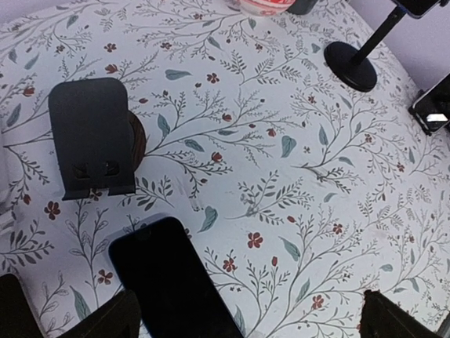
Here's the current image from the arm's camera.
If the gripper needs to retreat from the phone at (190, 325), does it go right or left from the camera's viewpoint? right
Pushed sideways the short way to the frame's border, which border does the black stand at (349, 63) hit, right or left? right
